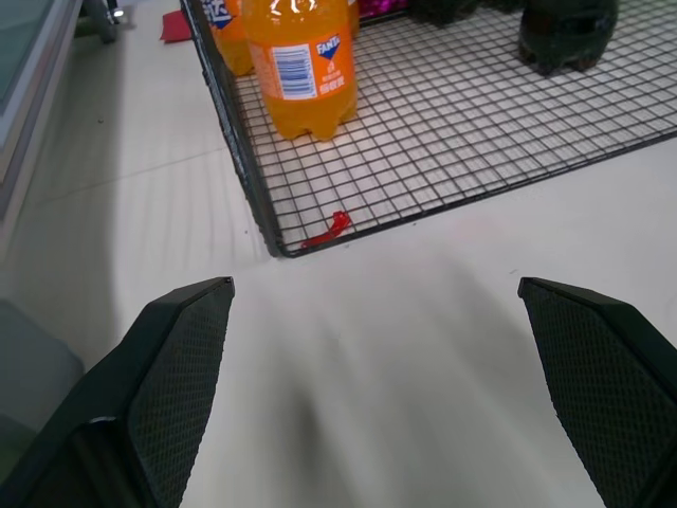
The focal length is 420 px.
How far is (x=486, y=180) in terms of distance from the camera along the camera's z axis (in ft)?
0.780

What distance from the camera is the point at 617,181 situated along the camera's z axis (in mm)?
223

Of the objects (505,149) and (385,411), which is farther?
(505,149)

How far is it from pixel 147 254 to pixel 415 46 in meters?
0.282

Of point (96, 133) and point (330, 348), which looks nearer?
point (330, 348)

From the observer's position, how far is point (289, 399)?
0.541 feet

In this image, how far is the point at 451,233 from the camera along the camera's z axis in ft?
0.701

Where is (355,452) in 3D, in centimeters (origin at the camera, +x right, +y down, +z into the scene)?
(0.6, 7.1, 14.9)

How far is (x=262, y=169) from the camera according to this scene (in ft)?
0.895

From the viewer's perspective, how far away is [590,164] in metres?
0.235

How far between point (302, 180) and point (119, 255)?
114 millimetres

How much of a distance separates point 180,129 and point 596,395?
0.319 metres

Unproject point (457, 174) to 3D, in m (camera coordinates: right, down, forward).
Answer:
(0.070, -0.047, 0.244)

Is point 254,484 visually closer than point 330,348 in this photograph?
Yes

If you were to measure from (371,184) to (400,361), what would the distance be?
116 millimetres

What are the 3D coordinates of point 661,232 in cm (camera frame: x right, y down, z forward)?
(15.3, -1.1, 19.6)

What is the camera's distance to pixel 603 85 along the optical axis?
0.287 m

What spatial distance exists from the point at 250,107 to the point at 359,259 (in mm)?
184

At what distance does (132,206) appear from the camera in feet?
0.864

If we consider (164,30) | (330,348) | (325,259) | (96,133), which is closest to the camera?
(330,348)

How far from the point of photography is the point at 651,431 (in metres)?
0.061

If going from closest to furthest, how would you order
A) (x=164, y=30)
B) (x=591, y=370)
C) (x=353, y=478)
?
(x=591, y=370) < (x=353, y=478) < (x=164, y=30)

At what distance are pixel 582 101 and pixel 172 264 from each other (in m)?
0.279
